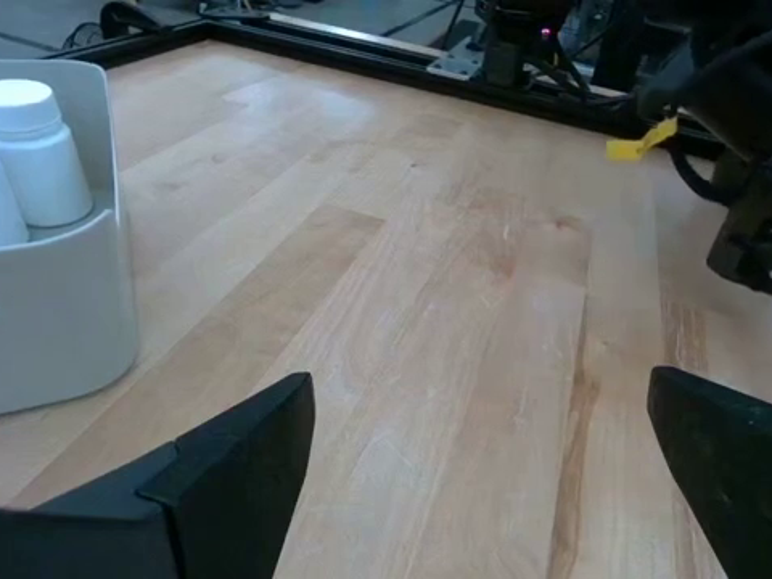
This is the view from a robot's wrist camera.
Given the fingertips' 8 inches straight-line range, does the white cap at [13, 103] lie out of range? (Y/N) Y
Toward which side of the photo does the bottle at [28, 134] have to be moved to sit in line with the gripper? right
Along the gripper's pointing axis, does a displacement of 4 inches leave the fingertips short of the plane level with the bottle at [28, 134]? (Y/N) Y
